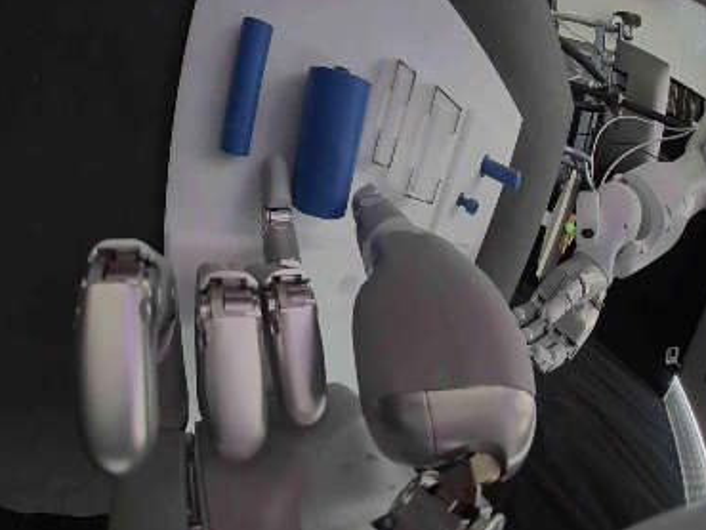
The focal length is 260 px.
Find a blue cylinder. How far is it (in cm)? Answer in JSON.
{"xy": [336, 100], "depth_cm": 10.9}
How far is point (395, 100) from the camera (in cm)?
15.2
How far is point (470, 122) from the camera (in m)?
0.208
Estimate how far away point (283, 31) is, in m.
0.111
